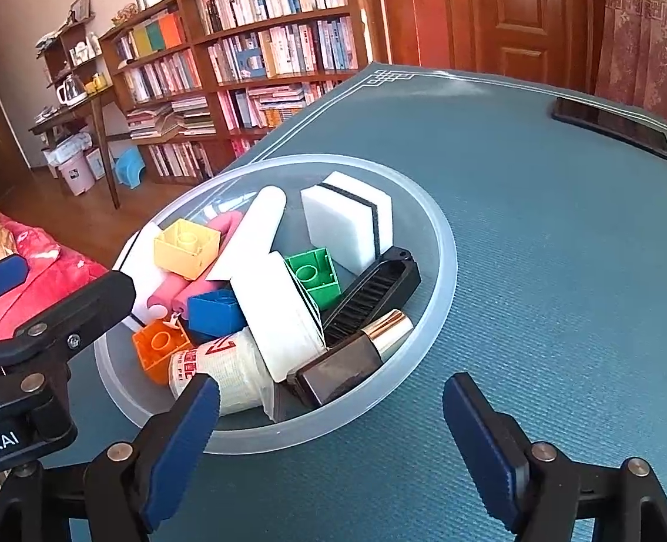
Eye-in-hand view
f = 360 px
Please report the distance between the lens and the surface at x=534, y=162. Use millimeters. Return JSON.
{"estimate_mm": 285}

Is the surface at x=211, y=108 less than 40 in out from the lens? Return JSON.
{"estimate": false}

